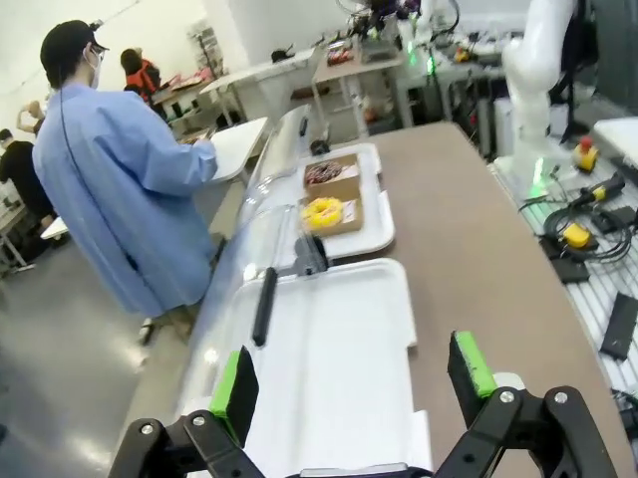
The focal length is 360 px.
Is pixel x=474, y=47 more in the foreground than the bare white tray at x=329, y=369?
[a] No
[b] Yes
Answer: [a] No
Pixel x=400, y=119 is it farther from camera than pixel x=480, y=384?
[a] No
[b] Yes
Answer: [b] Yes
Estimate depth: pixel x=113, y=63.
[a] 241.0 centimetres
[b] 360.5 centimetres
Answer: [b] 360.5 centimetres
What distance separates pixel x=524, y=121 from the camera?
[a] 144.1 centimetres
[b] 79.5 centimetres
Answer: [b] 79.5 centimetres
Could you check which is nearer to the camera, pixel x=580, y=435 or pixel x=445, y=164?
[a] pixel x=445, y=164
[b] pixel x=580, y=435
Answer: [b] pixel x=580, y=435
